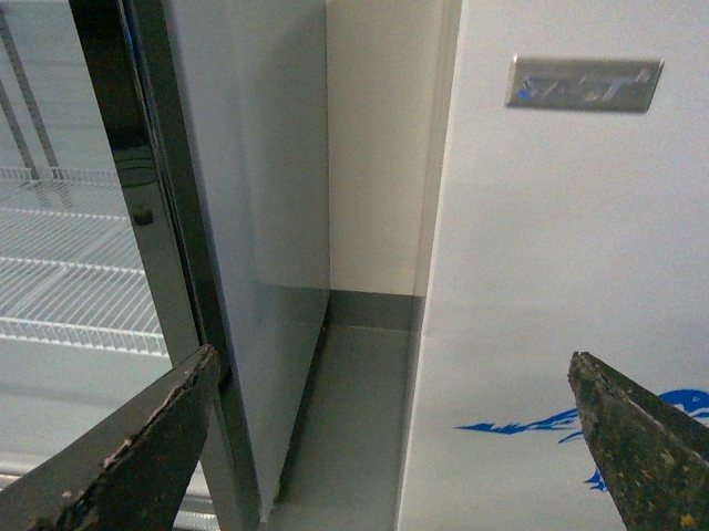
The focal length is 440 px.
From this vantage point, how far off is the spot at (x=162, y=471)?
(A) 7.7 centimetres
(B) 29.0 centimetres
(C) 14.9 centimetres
(A) 7.7 centimetres
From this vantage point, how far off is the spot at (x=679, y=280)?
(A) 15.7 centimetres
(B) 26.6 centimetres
(B) 26.6 centimetres
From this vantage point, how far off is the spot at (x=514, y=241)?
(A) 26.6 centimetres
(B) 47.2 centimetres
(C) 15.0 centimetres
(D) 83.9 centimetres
(A) 26.6 centimetres
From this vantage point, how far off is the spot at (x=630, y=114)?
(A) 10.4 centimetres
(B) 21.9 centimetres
(B) 21.9 centimetres
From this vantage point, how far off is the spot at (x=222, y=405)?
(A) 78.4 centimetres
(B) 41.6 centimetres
(B) 41.6 centimetres
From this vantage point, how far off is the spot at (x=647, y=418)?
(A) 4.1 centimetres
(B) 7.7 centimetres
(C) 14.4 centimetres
(B) 7.7 centimetres
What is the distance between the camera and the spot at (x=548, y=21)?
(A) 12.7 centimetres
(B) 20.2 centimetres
(B) 20.2 centimetres
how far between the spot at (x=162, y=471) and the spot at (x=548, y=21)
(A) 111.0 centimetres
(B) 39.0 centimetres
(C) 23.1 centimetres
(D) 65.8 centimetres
(C) 23.1 centimetres
